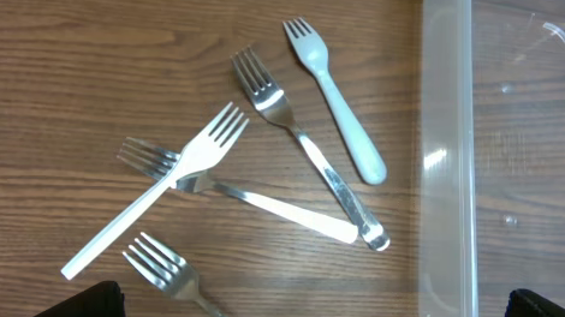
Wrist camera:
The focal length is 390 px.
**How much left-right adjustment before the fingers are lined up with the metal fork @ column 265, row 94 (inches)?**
Left by 1.6 in

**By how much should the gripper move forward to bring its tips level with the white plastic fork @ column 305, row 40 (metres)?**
Around 0.269 m

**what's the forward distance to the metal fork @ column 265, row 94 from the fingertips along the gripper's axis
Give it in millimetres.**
Around 236 mm

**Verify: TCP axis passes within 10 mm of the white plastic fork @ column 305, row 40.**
No

